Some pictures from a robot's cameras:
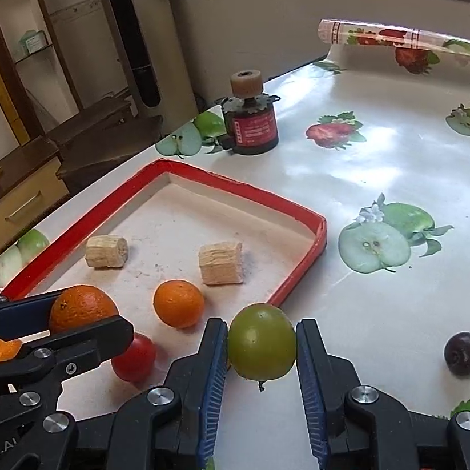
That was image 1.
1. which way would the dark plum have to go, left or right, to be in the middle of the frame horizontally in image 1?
left
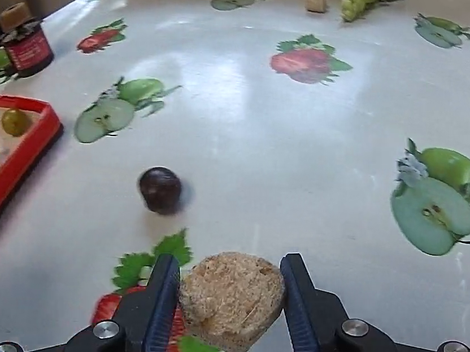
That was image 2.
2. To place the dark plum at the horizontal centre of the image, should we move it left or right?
right
